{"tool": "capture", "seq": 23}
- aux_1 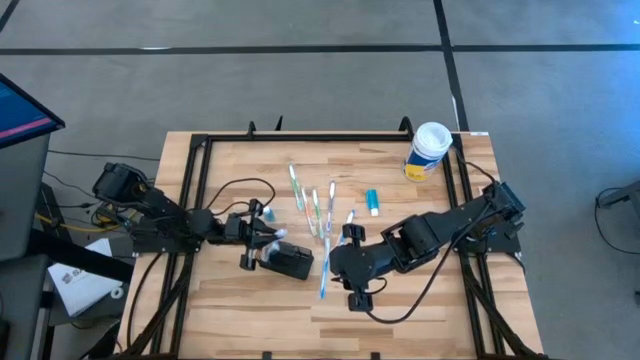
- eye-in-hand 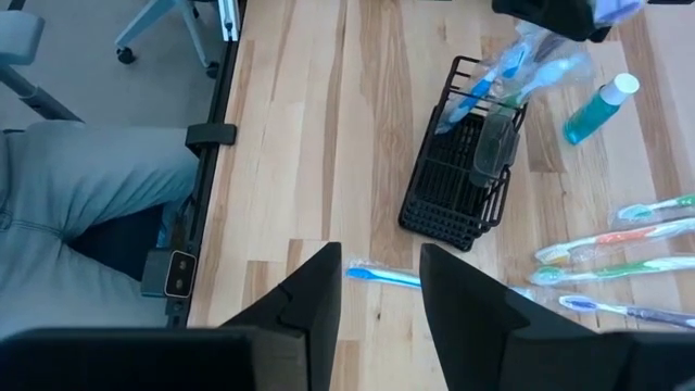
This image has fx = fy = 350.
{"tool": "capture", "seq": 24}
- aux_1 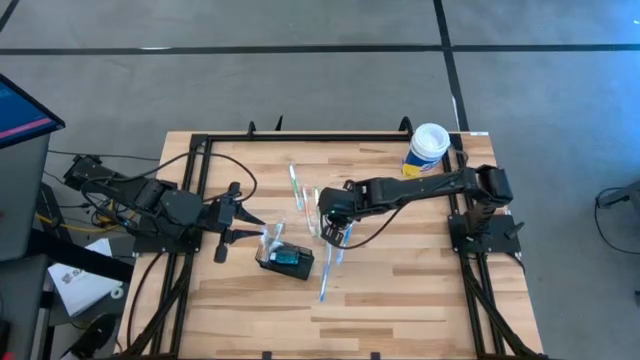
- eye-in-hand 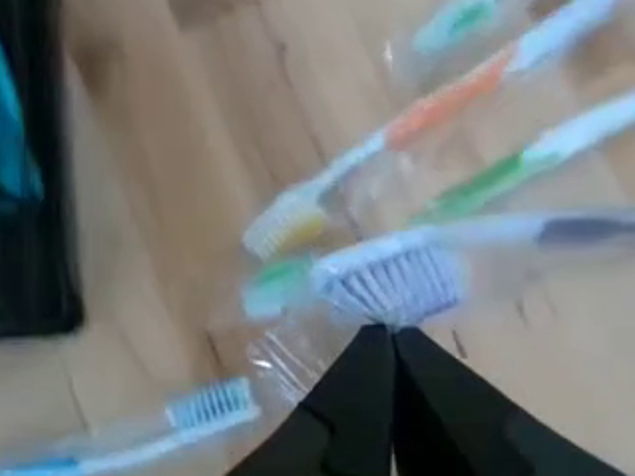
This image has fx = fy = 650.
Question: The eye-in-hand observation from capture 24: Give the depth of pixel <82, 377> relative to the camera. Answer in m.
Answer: 0.24 meters

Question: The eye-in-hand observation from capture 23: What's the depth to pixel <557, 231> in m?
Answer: 0.37 meters

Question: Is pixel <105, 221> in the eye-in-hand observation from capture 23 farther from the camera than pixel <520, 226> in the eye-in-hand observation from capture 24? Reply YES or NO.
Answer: YES

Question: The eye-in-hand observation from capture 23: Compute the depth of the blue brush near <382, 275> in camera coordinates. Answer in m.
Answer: 0.37 meters

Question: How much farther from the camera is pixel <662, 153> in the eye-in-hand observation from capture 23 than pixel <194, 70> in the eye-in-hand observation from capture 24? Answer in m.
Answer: 0.14 meters

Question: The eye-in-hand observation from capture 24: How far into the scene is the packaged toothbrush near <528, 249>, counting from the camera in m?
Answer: 0.24 meters

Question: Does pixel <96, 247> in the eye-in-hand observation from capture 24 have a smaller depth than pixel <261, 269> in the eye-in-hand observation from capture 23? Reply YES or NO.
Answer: YES

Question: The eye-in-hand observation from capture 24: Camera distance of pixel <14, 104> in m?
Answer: 0.22 meters

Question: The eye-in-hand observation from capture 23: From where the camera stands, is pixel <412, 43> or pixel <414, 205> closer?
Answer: pixel <414, 205>

